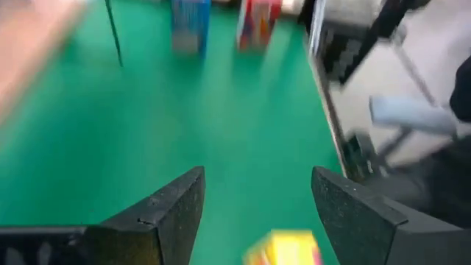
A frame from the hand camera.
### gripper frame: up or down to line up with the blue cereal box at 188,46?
Up

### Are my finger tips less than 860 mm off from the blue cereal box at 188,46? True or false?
True

